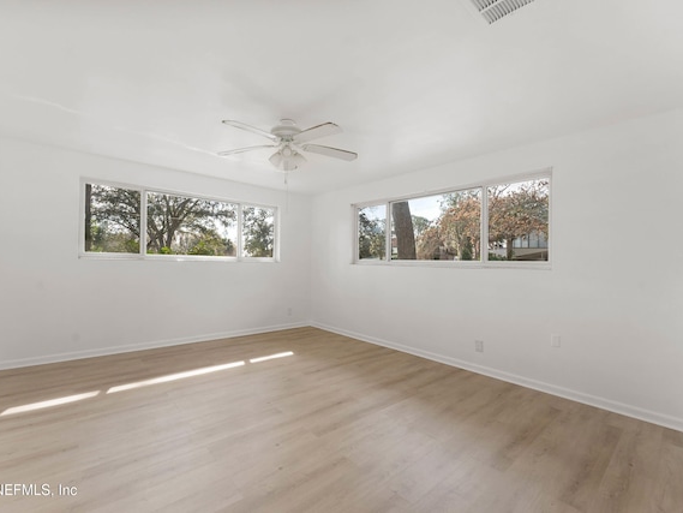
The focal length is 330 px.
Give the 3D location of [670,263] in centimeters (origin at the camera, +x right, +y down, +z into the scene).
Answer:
(253, 6, 260)

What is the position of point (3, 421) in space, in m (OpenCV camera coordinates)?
(-2.45, 1.19, 2.26)

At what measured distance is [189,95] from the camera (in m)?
2.35

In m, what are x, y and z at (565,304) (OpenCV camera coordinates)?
(2.07, 0.44, 3.09)

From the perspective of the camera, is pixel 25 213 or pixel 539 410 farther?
pixel 25 213

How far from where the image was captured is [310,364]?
3768 mm

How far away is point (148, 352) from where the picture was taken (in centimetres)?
403

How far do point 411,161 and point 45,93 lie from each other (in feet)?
11.3

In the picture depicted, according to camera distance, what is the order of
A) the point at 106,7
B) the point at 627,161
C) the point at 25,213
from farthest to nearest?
the point at 25,213 → the point at 627,161 → the point at 106,7

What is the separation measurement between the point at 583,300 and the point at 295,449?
9.04 feet

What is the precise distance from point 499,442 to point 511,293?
166 cm

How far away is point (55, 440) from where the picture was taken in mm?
2059

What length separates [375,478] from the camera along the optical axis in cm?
182

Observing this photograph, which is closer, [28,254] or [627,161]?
[627,161]

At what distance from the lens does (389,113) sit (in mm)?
2663

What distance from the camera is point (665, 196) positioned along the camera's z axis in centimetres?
263

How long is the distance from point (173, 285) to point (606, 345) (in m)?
4.87

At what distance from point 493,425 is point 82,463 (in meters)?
2.71

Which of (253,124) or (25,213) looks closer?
(253,124)

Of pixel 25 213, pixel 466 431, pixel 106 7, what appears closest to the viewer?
pixel 106 7

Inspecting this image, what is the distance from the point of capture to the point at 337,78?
2149mm

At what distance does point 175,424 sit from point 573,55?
3496 millimetres

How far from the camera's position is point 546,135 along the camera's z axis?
311 cm
